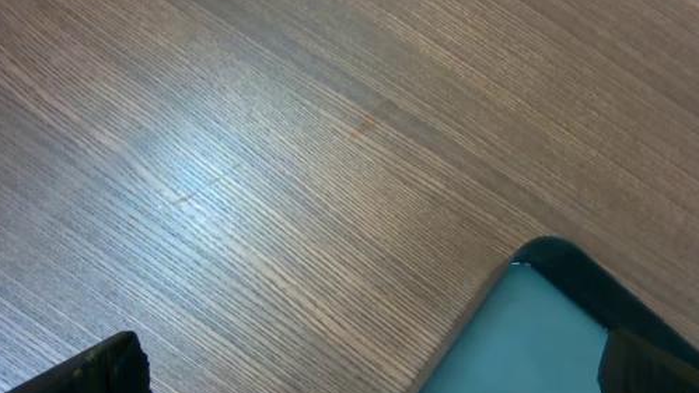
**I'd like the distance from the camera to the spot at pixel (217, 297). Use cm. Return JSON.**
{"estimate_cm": 24.5}

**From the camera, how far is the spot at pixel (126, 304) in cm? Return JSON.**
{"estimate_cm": 24.0}

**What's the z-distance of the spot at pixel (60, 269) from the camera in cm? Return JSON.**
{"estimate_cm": 24.1}

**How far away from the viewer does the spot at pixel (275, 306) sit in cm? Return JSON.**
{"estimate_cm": 24.7}

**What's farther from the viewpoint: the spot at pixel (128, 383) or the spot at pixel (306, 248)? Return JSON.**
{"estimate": "spot at pixel (306, 248)"}

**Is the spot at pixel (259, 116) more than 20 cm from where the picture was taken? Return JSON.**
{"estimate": true}

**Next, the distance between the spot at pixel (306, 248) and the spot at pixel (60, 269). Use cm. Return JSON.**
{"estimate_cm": 12.6}

